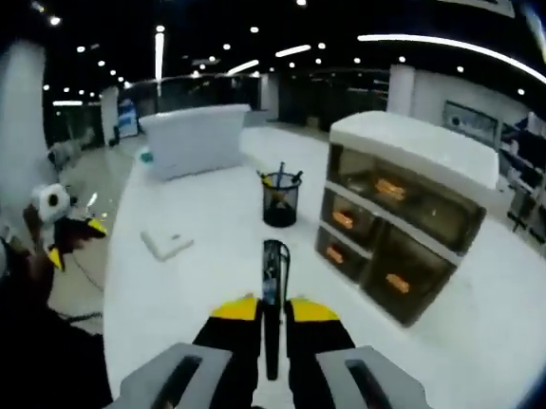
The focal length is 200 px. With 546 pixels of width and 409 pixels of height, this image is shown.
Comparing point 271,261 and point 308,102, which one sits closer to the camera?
point 271,261

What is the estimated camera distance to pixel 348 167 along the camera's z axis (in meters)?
0.250

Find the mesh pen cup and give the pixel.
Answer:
(279, 201)

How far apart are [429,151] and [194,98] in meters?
6.416

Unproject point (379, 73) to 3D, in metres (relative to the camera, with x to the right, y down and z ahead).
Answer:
(2.657, -3.316, 3.757)

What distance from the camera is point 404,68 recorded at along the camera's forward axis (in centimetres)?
335.0

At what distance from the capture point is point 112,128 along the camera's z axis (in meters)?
4.827

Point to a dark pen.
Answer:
(273,280)

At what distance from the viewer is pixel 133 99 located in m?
4.520

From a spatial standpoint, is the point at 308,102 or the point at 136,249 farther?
the point at 308,102

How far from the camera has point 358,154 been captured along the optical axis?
22.9cm

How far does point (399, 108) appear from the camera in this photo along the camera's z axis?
3.939 m

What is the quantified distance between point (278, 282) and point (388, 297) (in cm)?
21.4

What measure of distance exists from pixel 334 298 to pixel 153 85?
268.92 inches

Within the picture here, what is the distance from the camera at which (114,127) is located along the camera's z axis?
487.1cm

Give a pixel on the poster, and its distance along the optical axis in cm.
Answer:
[128,118], 499.4 cm

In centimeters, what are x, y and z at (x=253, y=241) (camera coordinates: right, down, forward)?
(-4.0, 7.3, 39.3)

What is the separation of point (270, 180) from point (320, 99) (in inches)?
216.33

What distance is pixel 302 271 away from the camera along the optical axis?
0.323 meters
